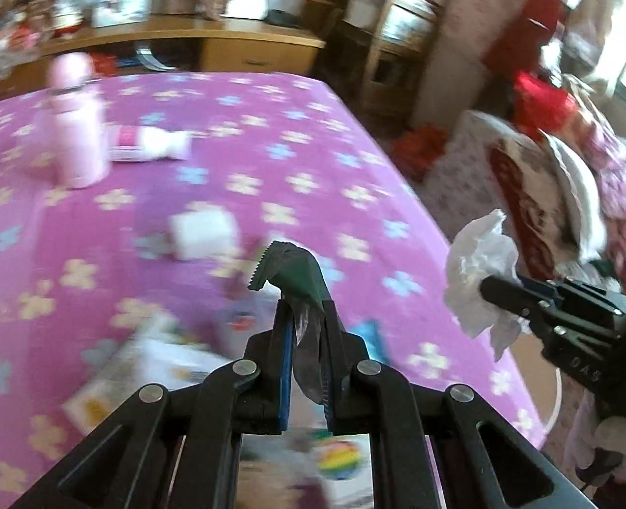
Input: If you stretched a string from point (455,92) straight to point (423,178), how long would it be in millimeters? No need to be exact. Number only.
Output: 639
Input: Say whether point (201,330) is located less than 100 mm from the camera that shot this.
Output: no
Input: For this image, is point (393,106) less than 640 mm away from the camera?
Output: no
